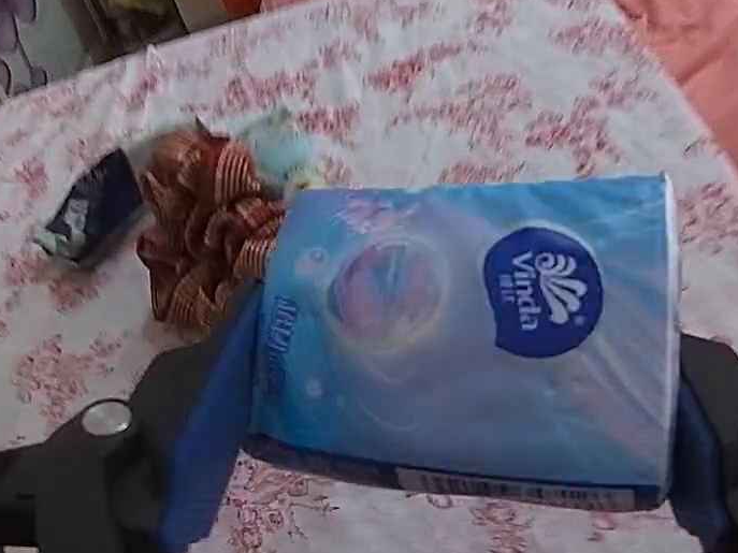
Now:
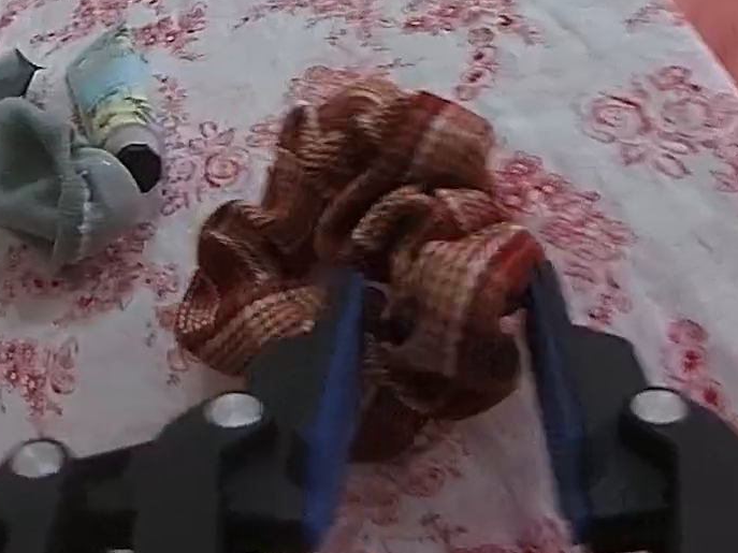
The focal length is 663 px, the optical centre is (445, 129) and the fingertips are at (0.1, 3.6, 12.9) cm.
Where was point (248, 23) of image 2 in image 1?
[398, 124]
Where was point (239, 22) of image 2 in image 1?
[389, 122]
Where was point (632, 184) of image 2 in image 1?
[684, 255]
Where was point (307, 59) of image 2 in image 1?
[452, 158]
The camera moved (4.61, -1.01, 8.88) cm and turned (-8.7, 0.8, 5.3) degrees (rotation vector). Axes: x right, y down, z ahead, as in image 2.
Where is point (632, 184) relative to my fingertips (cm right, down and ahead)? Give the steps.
Match in image 1: (684, 255)
Lens distortion: too large to triangulate
Depth by eye ≈ 16.1 cm
Right of the camera ≈ 4.7 cm
Down from the camera ≈ 1.4 cm
Offset = (right, down, depth) - fingertips = (4.7, 1.4, 16.1) - (0.1, 3.6, 12.9) = (4.6, -2.2, 3.2) cm
Between the fingers? no
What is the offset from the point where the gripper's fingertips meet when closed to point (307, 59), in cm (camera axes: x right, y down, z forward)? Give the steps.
Match in image 1: (452, 158)
Lens distortion: small
With the camera's turn undone = (452, 158) rotated by (8.7, -0.8, -5.3) degrees = (441, 57)
Shift in x = 441 - 307 = 134 px
Pixels from centre = 441 - 445 = -4 px
Depth = (focal length × move right - pixels from centre × move ahead) / shift = (663 × 4.61 - (-4) × 8.88) / 134 = (3056.43 - (-35.52)) / 134 = 3091.95 / 134 = 23.1 cm
Right of the camera = (x - centre x) × depth / focal length = (307 - 445) × 23.1 / 663 = -4.8 cm
Down from the camera = (y - centre y) × depth / focal length = (59 - 129) × 23.1 / 663 = -2.4 cm
Offset = (right, down, depth) - fingertips = (-4.8, -2.4, 23.1) - (0.1, 3.6, 12.9) = (-4.9, -6.0, 10.2) cm
Between the fingers? no
